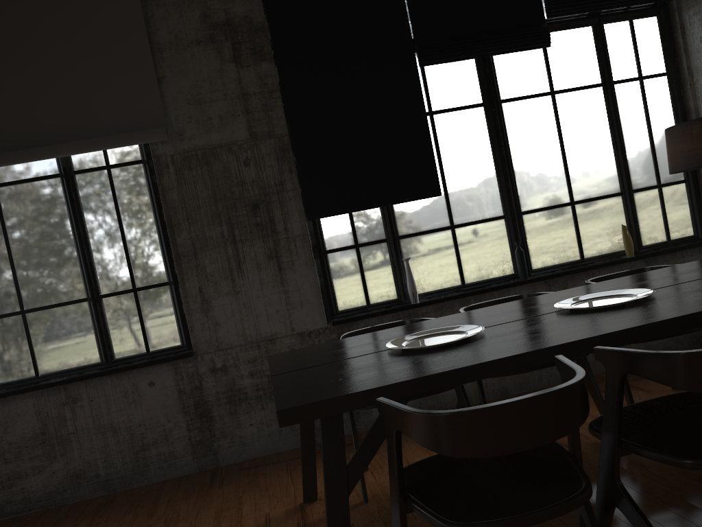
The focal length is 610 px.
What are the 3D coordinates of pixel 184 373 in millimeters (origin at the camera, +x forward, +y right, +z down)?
(5050, -1382, 751)

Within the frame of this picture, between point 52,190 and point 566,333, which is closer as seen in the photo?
point 566,333

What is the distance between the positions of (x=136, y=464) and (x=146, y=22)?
3.61 metres

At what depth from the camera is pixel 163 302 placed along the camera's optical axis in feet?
16.8

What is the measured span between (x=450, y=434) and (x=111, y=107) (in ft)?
13.6

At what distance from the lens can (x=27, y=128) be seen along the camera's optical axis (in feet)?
15.7

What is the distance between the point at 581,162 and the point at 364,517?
3.87 meters

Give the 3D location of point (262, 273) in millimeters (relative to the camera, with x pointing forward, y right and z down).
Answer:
(5137, -745, -82)

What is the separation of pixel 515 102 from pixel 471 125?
484 mm

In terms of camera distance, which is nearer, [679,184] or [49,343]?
[49,343]

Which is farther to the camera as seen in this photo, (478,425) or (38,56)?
(38,56)

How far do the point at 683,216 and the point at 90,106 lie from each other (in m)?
5.45

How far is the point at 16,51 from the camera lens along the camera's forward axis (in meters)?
4.78

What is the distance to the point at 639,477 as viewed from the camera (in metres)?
3.40

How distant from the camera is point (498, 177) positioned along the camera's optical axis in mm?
5556

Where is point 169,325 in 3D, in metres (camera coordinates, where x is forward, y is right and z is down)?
(5.12, -1.53, 0.36)

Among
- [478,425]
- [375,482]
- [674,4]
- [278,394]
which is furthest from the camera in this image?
[674,4]

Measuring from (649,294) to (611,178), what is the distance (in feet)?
9.36

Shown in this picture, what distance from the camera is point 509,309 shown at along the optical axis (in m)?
3.86

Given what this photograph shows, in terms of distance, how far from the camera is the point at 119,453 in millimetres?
4980

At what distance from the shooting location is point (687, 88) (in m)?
5.77

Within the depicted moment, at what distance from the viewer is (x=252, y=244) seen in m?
5.12

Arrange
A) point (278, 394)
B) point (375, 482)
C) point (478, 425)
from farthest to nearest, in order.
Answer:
point (375, 482)
point (278, 394)
point (478, 425)
